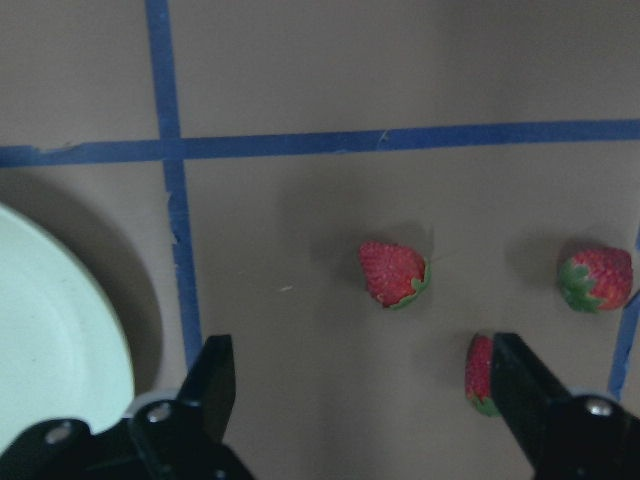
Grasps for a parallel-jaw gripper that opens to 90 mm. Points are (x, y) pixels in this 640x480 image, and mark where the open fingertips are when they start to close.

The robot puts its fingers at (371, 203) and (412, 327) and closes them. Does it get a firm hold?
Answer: Yes

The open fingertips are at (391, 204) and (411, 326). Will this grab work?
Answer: Yes

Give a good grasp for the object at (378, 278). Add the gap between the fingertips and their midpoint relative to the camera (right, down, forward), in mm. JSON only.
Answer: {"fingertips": [[346, 293], [440, 245]], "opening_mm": 52, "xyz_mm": [32, 15, 232]}

